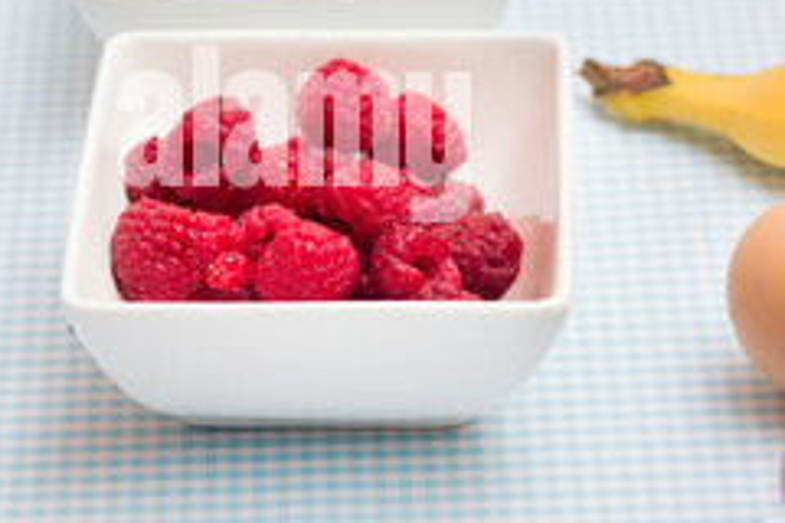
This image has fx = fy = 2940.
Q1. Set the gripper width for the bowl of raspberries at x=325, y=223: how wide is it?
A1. Around 9.3 centimeters

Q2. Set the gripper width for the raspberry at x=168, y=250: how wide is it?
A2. Around 1.9 centimeters

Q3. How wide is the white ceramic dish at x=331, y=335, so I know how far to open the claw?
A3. Around 9.4 centimeters

